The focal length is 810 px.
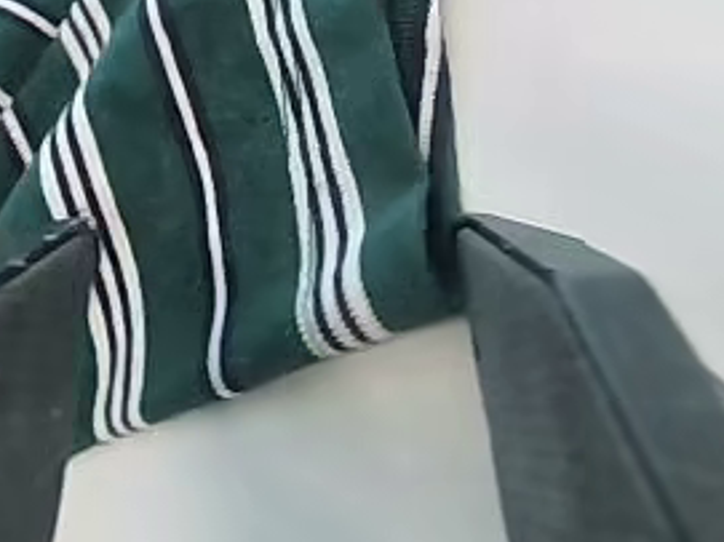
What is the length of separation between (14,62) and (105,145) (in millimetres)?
33

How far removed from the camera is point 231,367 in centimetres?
10.9

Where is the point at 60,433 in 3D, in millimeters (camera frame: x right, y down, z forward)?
(-34, 19, 90)

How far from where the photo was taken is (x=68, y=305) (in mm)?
93

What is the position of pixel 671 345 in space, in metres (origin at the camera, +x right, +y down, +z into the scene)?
(0.024, 0.006, 0.069)

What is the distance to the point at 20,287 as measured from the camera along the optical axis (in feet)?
0.247

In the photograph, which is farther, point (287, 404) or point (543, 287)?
point (287, 404)

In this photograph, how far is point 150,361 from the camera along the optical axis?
11.5 cm

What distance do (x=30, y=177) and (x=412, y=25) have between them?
65 mm

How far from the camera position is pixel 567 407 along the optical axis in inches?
2.72

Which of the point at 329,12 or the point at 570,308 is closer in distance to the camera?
the point at 570,308

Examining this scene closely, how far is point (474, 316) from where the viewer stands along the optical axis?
9.5 cm

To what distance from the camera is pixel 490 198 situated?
10.1 centimetres

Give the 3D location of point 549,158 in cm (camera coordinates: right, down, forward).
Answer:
(2.2, -1.3, 9.9)

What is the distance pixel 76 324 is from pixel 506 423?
0.051 metres

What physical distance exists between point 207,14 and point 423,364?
0.200ft

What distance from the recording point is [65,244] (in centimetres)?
9.2

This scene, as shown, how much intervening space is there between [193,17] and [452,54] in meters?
0.040

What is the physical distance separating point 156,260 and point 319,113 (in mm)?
32

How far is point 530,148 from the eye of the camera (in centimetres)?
10.0

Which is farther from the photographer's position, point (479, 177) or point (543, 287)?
point (479, 177)
